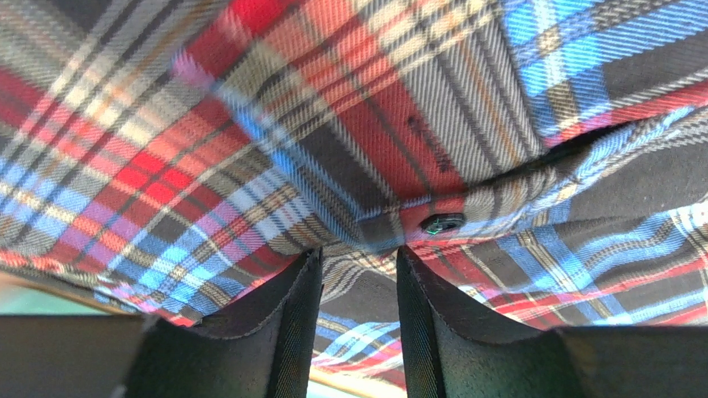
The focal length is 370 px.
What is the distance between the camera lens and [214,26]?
0.275 feet

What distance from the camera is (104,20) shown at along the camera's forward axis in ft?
0.270

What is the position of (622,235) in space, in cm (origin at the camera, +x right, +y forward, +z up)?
(10.2, 13.7, -1.4)

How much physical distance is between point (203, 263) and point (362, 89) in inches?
3.63

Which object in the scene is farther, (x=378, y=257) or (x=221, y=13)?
(x=378, y=257)

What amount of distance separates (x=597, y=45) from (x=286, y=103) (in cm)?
7.7

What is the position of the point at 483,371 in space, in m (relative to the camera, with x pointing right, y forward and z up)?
(0.017, 0.048, -0.023)

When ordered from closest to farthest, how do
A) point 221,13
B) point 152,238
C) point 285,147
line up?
point 221,13 < point 285,147 < point 152,238

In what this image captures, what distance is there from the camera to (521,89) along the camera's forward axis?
0.306ft

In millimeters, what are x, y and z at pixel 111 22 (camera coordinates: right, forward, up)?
(-54, 83, 39)

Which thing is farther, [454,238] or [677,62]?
[454,238]

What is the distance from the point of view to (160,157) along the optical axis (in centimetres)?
10.8

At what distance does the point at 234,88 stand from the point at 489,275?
120 millimetres

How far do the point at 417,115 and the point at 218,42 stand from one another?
5.2 centimetres

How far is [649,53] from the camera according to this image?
0.280 feet

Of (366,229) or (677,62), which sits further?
(366,229)

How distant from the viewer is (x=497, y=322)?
0.234ft

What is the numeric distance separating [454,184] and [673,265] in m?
0.110

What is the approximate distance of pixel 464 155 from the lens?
108 mm

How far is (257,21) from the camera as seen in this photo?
8.3cm

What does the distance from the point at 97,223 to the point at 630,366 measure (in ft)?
0.479

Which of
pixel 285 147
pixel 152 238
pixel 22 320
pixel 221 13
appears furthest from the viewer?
pixel 152 238

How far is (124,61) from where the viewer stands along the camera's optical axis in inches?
3.49
